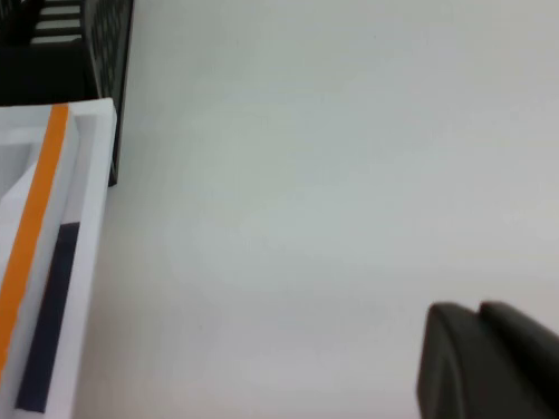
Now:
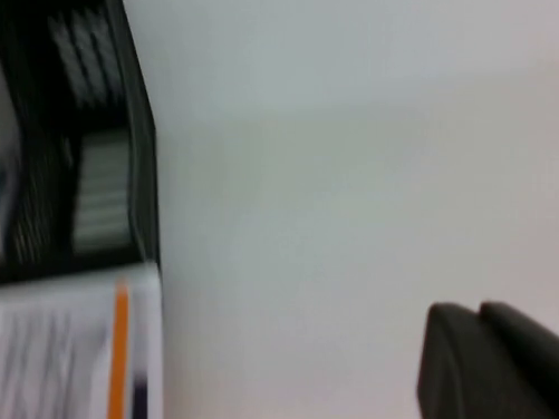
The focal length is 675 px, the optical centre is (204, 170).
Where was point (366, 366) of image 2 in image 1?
[373, 249]
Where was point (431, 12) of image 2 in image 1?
out of view
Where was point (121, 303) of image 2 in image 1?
[57, 123]
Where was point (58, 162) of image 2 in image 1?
[9, 1]
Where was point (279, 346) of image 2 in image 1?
[260, 218]
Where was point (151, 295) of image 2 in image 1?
[98, 122]
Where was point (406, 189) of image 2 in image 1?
[435, 70]
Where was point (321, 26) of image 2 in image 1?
out of view
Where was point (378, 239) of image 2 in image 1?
[397, 116]
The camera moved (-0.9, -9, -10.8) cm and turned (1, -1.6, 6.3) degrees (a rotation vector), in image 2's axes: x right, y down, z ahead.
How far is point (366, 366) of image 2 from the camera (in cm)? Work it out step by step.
Match in image 1: (373, 249)
Lens distortion: small
Corrected for the turn = (373, 249) rotated by (-1, 1.6, -6.3) degrees = (402, 241)
Shift in y = 241 - 366 = -125 px
Pixels from centre = 241 - 170 = 71 px
Depth = (focal length · move down - pixels from centre · move ahead) / shift = (675 · (-9) - 71 · (-10.8)) / (-125) = (-6075 - (-766.8)) / (-125) = -5308.2 / (-125) = 42.5 cm
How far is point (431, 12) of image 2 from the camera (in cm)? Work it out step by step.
Match in image 1: out of view, so can't triangulate
Depth by eye ≈ 61.5 cm
